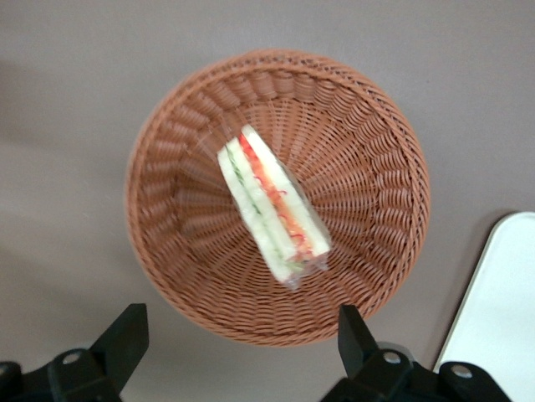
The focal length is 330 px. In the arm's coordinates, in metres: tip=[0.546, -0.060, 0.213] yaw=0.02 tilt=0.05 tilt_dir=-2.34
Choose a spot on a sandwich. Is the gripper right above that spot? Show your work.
Sandwich: at (272, 205)
Where the gripper would land: (258, 246)
Offset right in the image ≈ 0.011 m
Offset up in the image ≈ 0.031 m
Image right, in the arm's axes = (cos(yaw), sin(yaw)) = (cos(0.02), sin(0.02)) = (1.000, 0.020)
Image up, in the arm's axes = (-sin(yaw), cos(yaw)) = (-0.020, 1.000)
Move = offset right × image right + offset up × image up = 0.011 × (1.000, 0.020) + 0.031 × (-0.020, 1.000) = (0.010, 0.031) m
New position = tip + move = (0.546, -0.060) + (0.010, 0.031) = (0.556, -0.029) m
Distance to move = √(0.010² + 0.031²) = 0.033 m
Lined up (within 0.02 m)? 0.033 ≥ 0.02, so no
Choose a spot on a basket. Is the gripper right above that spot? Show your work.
Basket: at (167, 167)
Where the gripper would land: (258, 246)
Offset right in the image ≈ -0.098 m
Offset up in the image ≈ 0.056 m
Image right, in the arm's axes = (cos(yaw), sin(yaw)) = (cos(0.02), sin(0.02)) = (1.000, 0.020)
Image up, in the arm's axes = (-sin(yaw), cos(yaw)) = (-0.020, 1.000)
Move = offset right × image right + offset up × image up = -0.098 × (1.000, 0.020) + 0.056 × (-0.020, 1.000) = (-0.099, 0.054) m
New position = tip + move = (0.546, -0.060) + (-0.099, 0.054) = (0.447, -0.006) m
Distance to move = √((-0.099)² + 0.054²) = 0.113 m
Lined up (within 0.02 m)? 0.113 ≥ 0.02, so no
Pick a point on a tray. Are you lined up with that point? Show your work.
Tray: at (502, 318)
Where the gripper would land: (258, 246)
Offset right in the image ≈ 0.286 m
Offset up in the image ≈ -0.130 m
Image right, in the arm's axes = (cos(yaw), sin(yaw)) = (cos(0.02), sin(0.02)) = (1.000, 0.020)
Image up, in the arm's axes = (-sin(yaw), cos(yaw)) = (-0.020, 1.000)
Move = offset right × image right + offset up × image up = 0.286 × (1.000, 0.020) + (-0.130) × (-0.020, 1.000) = (0.289, -0.124) m
New position = tip + move = (0.546, -0.060) + (0.289, -0.124) = (0.835, -0.184) m
Distance to move = √(0.289² + (-0.124)²) = 0.314 m
Lined up (within 0.02 m)? 0.314 ≥ 0.02, so no
